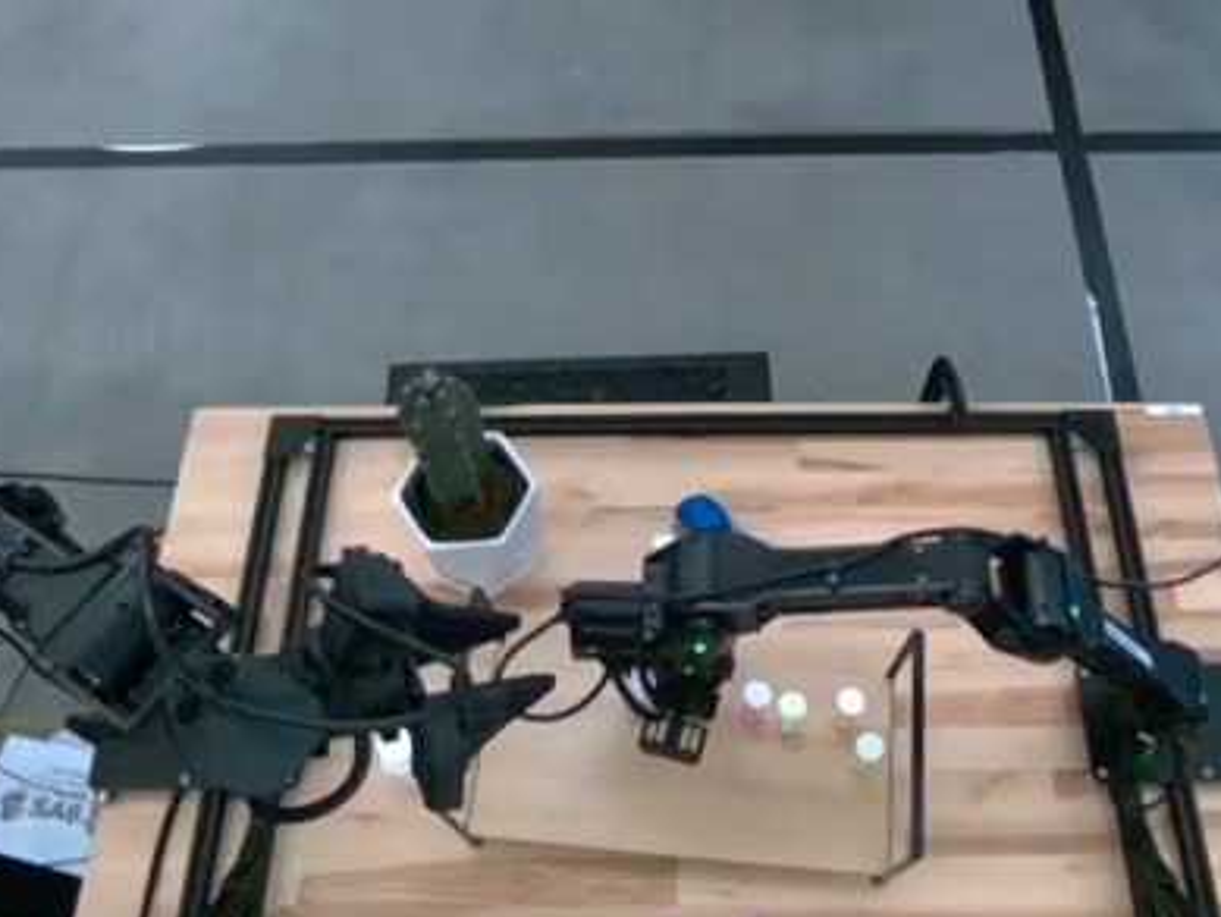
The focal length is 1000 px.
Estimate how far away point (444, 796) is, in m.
0.546
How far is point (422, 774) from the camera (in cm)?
53.7
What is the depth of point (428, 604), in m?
0.633
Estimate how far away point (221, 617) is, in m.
0.526
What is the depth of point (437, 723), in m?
0.539
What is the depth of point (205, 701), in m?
0.469
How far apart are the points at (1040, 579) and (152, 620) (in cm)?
58.5
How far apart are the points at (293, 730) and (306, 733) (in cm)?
8.2
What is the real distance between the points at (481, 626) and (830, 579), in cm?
24.6
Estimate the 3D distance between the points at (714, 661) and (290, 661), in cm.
36.3
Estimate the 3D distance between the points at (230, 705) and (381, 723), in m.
0.120
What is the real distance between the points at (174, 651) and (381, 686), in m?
0.108
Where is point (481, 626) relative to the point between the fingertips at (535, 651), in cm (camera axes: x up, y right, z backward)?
1.6, -3.6, -0.7
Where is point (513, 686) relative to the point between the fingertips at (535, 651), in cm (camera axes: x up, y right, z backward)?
-1.7, -0.7, 4.6
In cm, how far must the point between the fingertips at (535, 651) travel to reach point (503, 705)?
5.5
